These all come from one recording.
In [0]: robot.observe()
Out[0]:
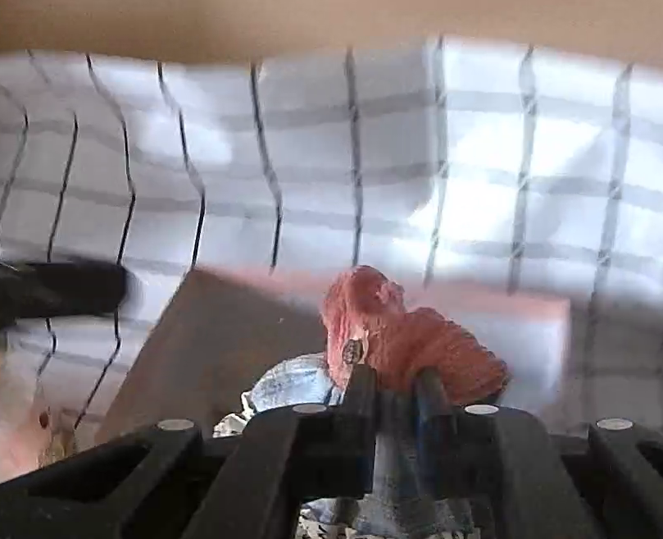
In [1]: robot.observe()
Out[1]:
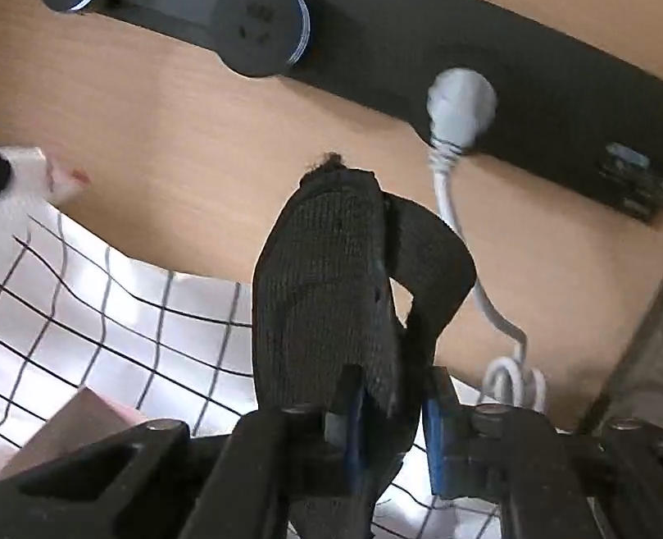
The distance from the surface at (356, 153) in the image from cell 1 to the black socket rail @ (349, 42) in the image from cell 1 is seven centimetres.
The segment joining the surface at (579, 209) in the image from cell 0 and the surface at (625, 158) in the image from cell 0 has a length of four centimetres.
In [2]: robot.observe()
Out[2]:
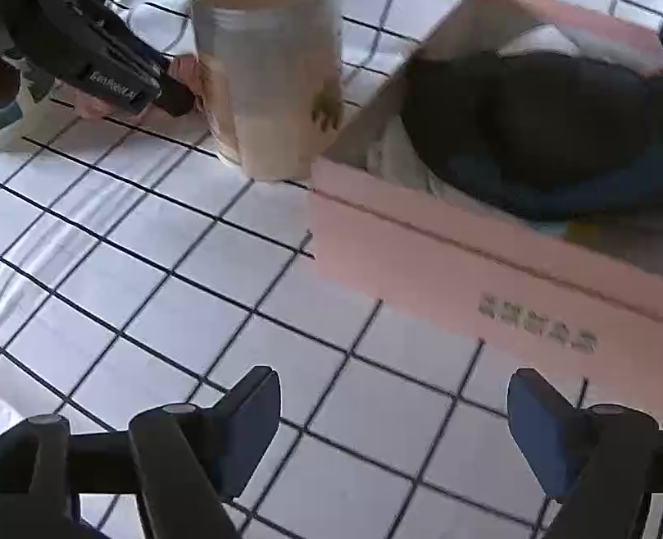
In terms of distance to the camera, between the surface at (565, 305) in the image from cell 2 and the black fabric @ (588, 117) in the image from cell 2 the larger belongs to the black fabric @ (588, 117) in the image from cell 2.
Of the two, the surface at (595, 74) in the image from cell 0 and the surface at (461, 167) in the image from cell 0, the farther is the surface at (461, 167) in the image from cell 0.
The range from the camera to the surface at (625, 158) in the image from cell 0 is twenty-seven centimetres.
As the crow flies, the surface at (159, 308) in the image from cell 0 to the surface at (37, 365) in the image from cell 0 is nine centimetres.
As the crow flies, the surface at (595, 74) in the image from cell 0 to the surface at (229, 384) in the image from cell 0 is twenty-four centimetres.
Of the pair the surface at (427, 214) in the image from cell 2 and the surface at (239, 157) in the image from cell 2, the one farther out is the surface at (239, 157) in the image from cell 2.
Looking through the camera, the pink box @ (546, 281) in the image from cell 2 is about twenty-one centimetres away.
